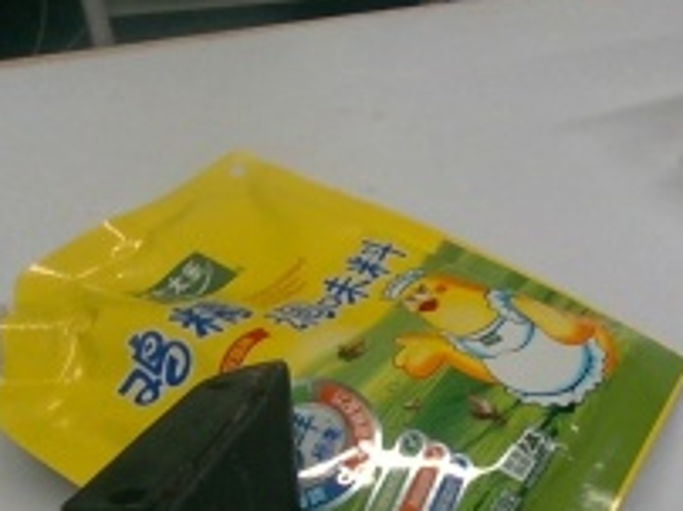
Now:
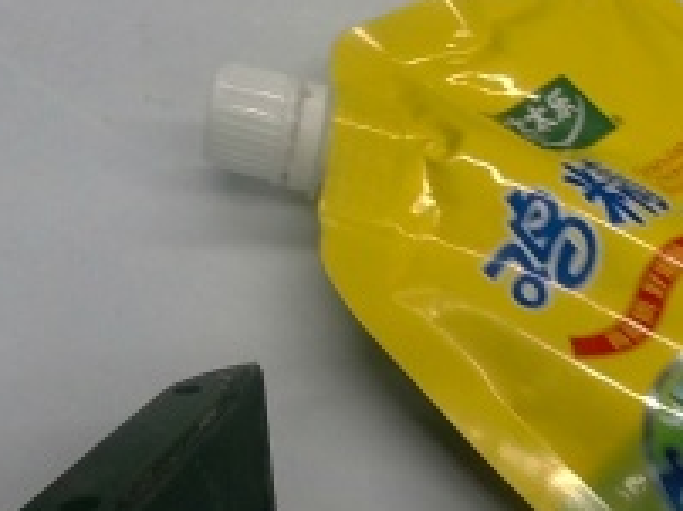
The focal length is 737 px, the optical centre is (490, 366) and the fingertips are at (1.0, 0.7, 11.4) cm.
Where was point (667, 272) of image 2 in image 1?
[238, 356]
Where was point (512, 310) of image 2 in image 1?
[133, 410]
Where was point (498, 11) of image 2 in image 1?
[151, 222]
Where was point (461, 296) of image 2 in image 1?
[99, 411]
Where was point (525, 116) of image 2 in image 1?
[167, 286]
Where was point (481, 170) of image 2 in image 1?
[111, 330]
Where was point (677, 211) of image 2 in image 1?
[258, 316]
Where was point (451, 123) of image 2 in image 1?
[92, 306]
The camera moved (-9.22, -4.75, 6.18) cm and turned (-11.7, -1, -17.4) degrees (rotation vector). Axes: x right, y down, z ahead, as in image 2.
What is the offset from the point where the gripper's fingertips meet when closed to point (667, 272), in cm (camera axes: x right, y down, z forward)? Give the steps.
Same point in image 1: (238, 356)
Lens distortion: small
With the camera's turn undone = (238, 356) rotated by (11.7, 1, 17.4) degrees = (282, 130)
Parallax in x = 282 - 667 = -385 px
Pixels from centre = 282 - 490 = -208 px
Depth = (focal length * move right - pixels from centre * move ahead) / parallax = (737 * (-9.22) - (-208) * 6.18) / (-385) = (-6795.14 - (-1285.44)) / (-385) = -5509.7 / (-385) = 14.3 cm
Right of the camera = (x - centre x) * depth / focal length = (667 - 490) * 14.3 / 737 = 3.4 cm
Down from the camera = (y - centre y) * depth / focal length = (272 - 366) * 14.3 / 737 = -1.8 cm
From the fingertips = (right, down, depth) - fingertips = (3.4, -1.8, 14.3) - (1.0, 0.7, 11.4) = (2.4, -2.5, 2.9) cm
Between the fingers? no
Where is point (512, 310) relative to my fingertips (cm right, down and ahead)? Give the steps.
Same point in image 1: (133, 410)
Lens distortion: small
With the camera's turn undone = (133, 410) rotated by (11.7, 1, 17.4) degrees = (167, 152)
Parallax in x = 167 - 512 = -345 px
Pixels from centre = 167 - 490 = -323 px
Depth = (focal length * move right - pixels from centre * move ahead) / parallax = (737 * (-9.22) - (-323) * 6.18) / (-345) = (-6795.14 - (-1996.14)) / (-345) = -4799 / (-345) = 13.9 cm
Right of the camera = (x - centre x) * depth / focal length = (512 - 490) * 13.9 / 737 = 0.4 cm
Down from the camera = (y - centre y) * depth / focal length = (310 - 366) * 13.9 / 737 = -1.1 cm
From the fingertips = (right, down, depth) - fingertips = (0.4, -1.1, 13.9) - (1.0, 0.7, 11.4) = (-0.6, -1.8, 2.5) cm
Between the fingers? no
